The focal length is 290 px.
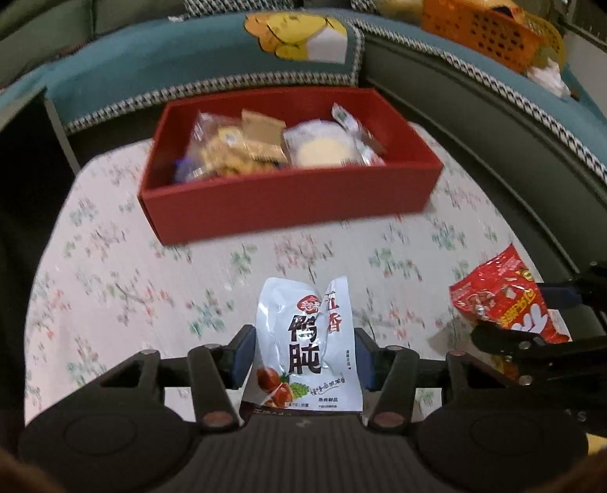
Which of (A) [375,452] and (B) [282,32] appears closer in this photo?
(A) [375,452]

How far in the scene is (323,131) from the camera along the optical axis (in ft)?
1.122

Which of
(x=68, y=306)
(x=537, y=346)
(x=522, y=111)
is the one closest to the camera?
(x=537, y=346)

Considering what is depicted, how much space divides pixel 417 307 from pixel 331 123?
9.78 inches

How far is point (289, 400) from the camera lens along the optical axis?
5.05 inches

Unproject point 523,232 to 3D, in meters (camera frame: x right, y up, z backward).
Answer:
(0.364, 0.030, -0.382)

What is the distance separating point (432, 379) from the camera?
86 millimetres

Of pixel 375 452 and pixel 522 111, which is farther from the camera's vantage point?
pixel 522 111

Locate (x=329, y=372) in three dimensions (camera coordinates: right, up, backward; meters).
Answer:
(0.013, -0.061, -0.132)

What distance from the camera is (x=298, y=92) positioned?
1.131 feet

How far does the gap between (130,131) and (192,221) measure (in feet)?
1.473

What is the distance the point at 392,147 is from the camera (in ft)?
1.127

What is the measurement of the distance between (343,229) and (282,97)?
200 mm

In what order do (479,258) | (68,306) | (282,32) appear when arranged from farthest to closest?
(282,32) > (479,258) > (68,306)

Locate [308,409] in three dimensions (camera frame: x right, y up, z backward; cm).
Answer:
(0.3, -7.8, -12.4)

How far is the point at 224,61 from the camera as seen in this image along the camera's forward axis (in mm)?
490

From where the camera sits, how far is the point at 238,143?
27.0 cm

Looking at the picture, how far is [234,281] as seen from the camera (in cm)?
24.7

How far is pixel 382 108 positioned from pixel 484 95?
0.203 m

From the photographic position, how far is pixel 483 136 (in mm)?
401

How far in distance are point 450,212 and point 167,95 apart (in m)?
0.549

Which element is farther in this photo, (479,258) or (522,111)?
(522,111)

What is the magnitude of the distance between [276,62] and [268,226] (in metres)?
0.456
